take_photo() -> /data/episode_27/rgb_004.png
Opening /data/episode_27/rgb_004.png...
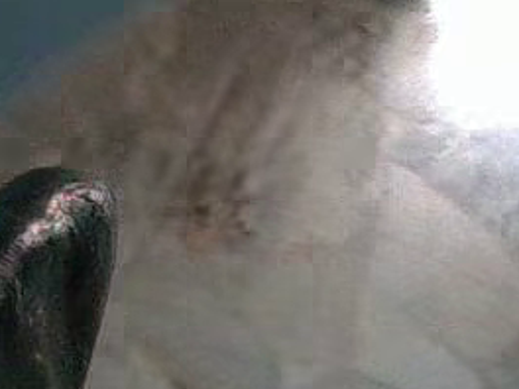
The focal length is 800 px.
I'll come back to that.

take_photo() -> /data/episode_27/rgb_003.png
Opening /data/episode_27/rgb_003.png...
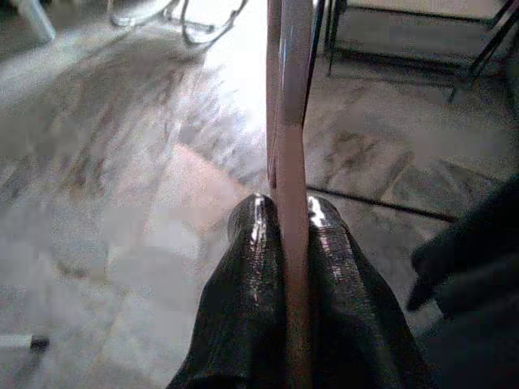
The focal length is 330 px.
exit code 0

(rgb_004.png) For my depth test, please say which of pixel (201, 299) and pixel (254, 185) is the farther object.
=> Pixel (254, 185)
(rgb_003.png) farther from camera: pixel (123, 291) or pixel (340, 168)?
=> Pixel (340, 168)
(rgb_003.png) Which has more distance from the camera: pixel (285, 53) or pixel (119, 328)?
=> Pixel (119, 328)
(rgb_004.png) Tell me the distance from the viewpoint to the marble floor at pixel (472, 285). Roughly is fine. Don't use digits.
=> One hundred two centimetres
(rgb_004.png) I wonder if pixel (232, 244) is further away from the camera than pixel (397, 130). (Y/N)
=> N
